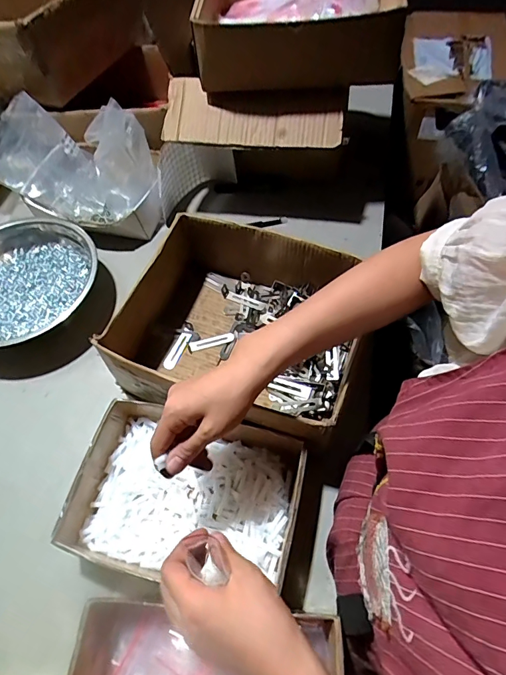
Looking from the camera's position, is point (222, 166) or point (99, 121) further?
point (222, 166)

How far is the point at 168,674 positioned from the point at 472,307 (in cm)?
44.9

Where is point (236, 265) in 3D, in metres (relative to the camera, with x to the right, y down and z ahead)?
(-0.026, -0.116, 0.668)

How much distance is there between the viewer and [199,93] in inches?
25.46

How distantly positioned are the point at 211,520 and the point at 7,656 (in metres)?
0.264

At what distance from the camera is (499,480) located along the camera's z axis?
21.6cm

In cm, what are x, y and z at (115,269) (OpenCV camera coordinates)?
(-24.5, -12.2, 74.4)

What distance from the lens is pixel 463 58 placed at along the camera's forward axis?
4.143 feet

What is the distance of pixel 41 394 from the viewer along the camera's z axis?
0.608 m

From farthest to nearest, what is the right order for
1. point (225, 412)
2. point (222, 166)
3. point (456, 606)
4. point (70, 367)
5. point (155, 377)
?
point (222, 166), point (70, 367), point (155, 377), point (225, 412), point (456, 606)

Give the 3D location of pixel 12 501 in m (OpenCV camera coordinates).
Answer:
(-0.322, 0.219, 0.556)

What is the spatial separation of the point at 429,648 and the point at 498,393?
155 mm

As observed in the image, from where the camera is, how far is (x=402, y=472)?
26.7 cm

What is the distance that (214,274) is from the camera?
69.3 centimetres

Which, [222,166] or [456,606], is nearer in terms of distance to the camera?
[456,606]

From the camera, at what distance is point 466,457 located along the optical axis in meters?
0.244

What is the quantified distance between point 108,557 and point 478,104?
120.4 cm

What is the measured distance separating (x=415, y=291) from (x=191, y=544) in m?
0.327

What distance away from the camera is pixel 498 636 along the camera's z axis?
7.77 inches

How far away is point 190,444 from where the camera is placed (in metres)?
0.399

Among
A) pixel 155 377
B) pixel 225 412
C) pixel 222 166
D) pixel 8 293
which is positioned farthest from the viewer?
pixel 222 166

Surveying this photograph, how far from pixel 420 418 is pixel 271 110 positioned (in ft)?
1.867

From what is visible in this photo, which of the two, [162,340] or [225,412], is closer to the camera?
[225,412]
